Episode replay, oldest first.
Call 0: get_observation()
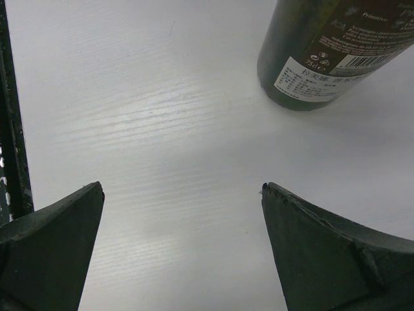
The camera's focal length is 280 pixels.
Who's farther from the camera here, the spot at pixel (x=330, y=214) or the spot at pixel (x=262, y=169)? The spot at pixel (x=262, y=169)
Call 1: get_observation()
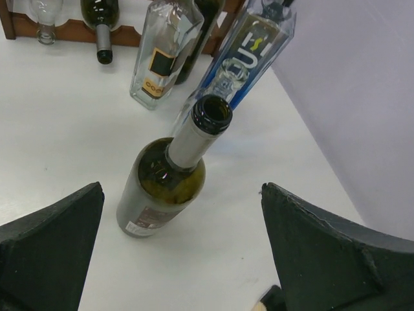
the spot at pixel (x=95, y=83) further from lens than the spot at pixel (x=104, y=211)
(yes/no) Yes
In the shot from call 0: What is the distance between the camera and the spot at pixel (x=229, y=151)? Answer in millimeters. 242 millimetres
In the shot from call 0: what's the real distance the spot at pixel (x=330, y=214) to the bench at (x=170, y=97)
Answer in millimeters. 180 millimetres
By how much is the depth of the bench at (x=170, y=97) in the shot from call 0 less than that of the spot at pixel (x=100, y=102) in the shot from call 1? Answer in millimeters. 241 millimetres
